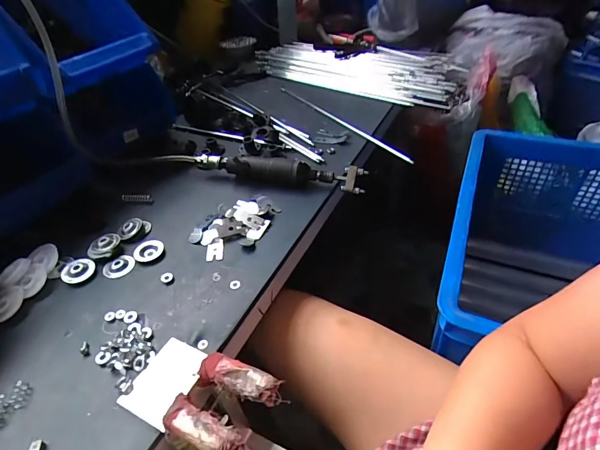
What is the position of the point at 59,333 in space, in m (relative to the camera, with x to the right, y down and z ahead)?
(-0.266, 0.120, 0.399)

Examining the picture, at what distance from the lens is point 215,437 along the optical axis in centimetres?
28.0

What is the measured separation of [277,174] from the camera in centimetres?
58.9

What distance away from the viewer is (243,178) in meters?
0.613

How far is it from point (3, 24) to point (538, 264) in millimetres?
1115

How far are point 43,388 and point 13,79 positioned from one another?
15.18 inches

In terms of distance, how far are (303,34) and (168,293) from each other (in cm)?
142.1

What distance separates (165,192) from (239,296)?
0.955 feet

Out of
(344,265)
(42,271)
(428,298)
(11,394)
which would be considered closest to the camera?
(11,394)

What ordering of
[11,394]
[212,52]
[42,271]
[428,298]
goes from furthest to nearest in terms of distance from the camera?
[212,52] > [428,298] > [42,271] > [11,394]

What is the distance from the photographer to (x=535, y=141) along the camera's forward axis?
0.789 m

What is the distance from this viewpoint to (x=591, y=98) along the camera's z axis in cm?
108.1

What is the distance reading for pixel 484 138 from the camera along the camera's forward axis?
78.0 cm

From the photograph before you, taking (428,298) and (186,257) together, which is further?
(428,298)

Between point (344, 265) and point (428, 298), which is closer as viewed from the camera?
point (428, 298)

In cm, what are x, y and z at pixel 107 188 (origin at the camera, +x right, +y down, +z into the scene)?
(-31.2, -5.8, 58.1)

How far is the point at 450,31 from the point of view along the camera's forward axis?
114.8 centimetres

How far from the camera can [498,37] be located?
40.12 inches

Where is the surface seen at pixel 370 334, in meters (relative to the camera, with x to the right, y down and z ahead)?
(0.088, 0.136, 0.459)

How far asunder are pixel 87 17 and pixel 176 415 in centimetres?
78.8

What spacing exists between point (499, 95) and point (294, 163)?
838 mm

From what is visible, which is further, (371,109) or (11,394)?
(371,109)

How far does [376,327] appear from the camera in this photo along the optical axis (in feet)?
1.544
